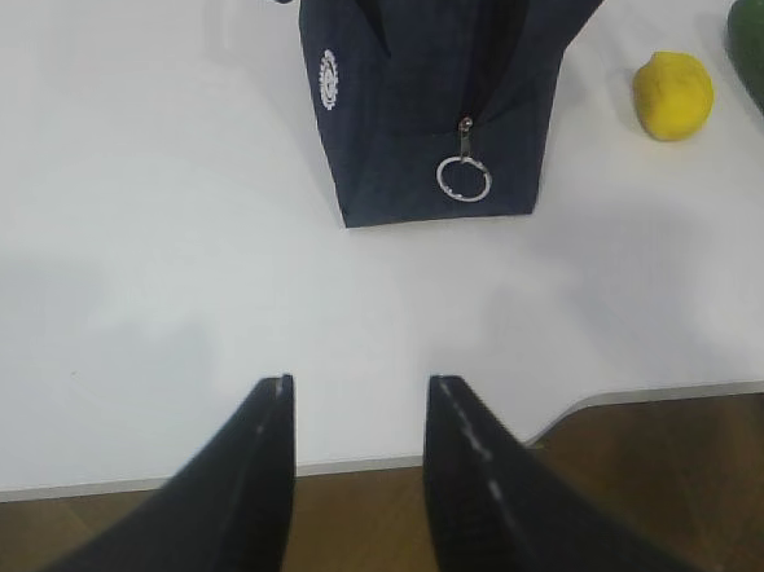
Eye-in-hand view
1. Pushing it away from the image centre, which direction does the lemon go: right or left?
right
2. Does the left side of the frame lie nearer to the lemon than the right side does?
no
